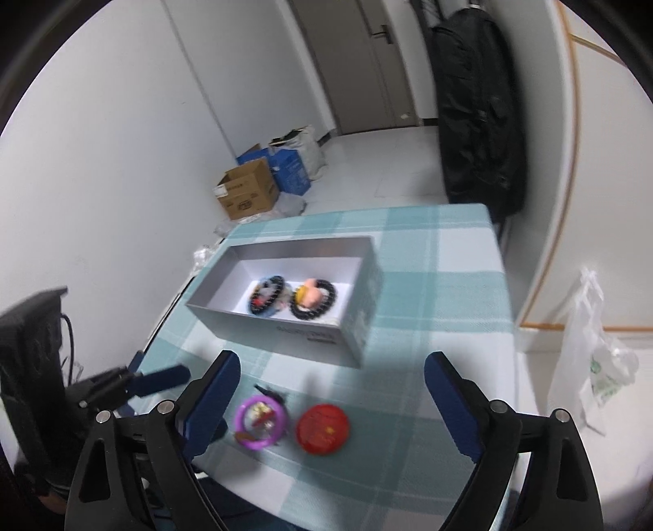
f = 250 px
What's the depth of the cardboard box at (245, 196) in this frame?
43.8 inches.
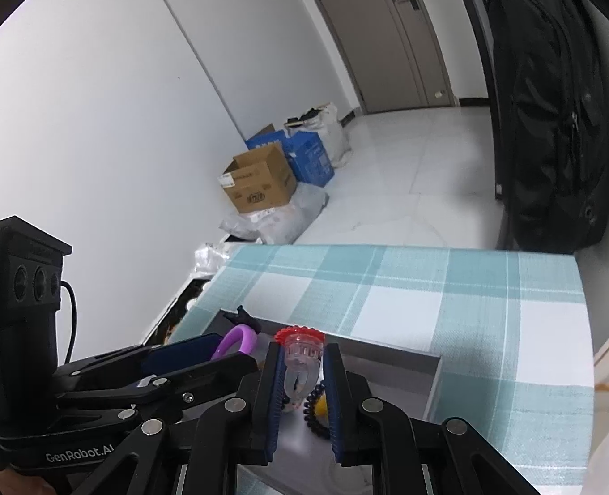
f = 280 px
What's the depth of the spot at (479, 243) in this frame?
30.2 inches.
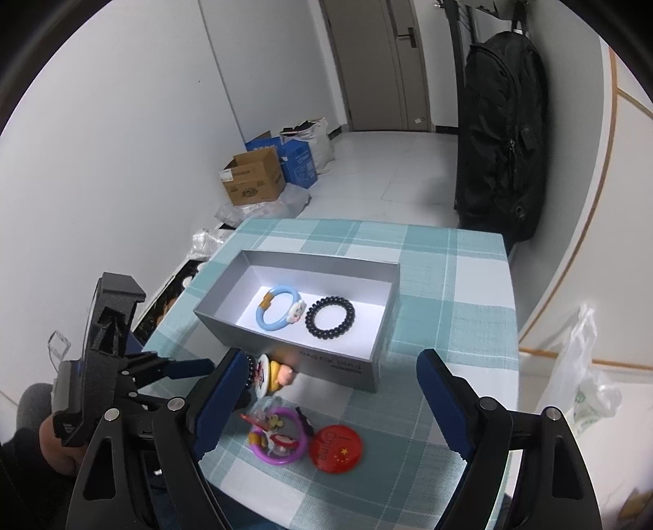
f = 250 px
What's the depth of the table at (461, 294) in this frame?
9.8 inches.
